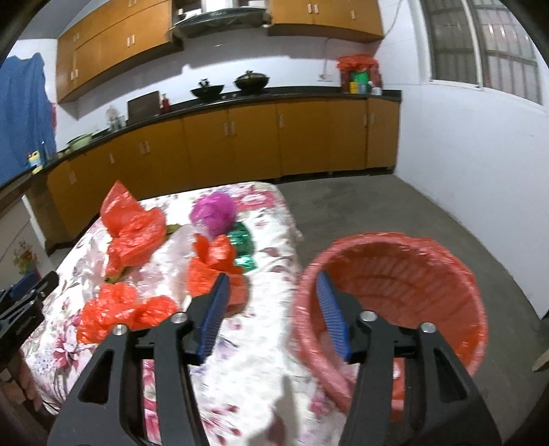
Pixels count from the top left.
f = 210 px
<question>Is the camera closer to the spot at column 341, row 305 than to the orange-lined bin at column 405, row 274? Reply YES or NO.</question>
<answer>YES</answer>
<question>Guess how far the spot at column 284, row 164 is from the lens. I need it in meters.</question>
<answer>1.747</answer>
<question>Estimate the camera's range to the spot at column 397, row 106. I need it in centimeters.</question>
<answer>150.1</answer>
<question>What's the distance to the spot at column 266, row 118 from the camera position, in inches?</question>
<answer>59.8</answer>
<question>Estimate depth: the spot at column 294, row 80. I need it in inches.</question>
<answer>71.5</answer>
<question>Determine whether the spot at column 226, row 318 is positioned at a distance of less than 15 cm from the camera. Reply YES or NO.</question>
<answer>NO</answer>
